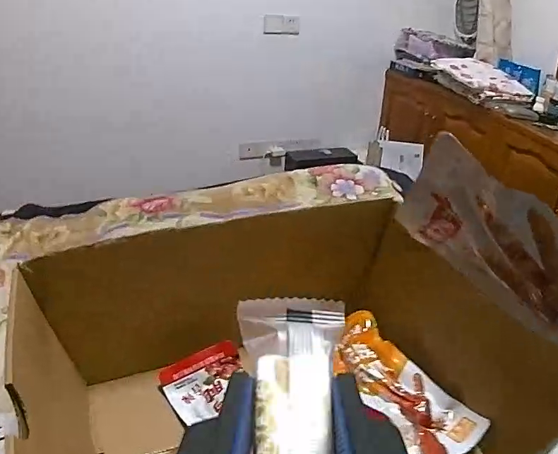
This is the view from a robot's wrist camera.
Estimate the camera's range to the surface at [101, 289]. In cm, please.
28.5
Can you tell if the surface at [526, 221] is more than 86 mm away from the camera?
yes
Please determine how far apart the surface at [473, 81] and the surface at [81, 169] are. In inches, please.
66.5
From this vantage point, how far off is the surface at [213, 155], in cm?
202.6
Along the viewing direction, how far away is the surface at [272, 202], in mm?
1206
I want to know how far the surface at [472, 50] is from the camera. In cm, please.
187.4
